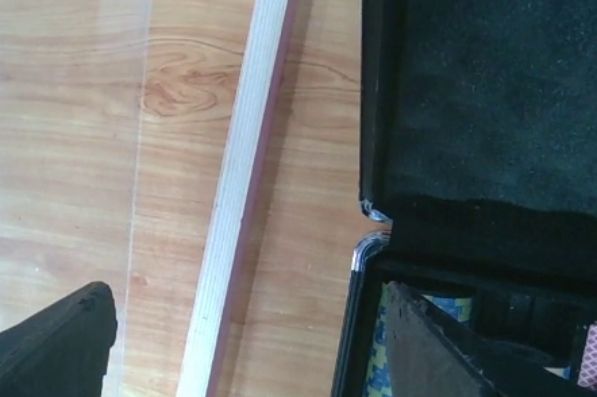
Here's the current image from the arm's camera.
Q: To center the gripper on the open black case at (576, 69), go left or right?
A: For the open black case at (576, 69), it's right.
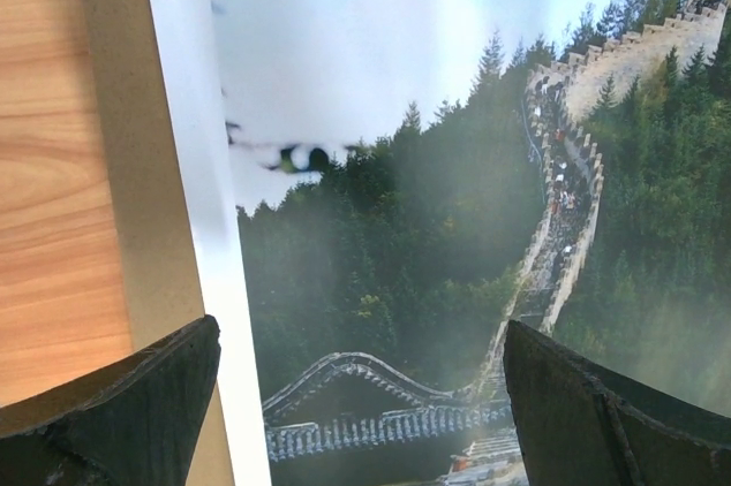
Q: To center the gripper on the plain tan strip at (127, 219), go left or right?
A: For the plain tan strip at (127, 219), it's left.
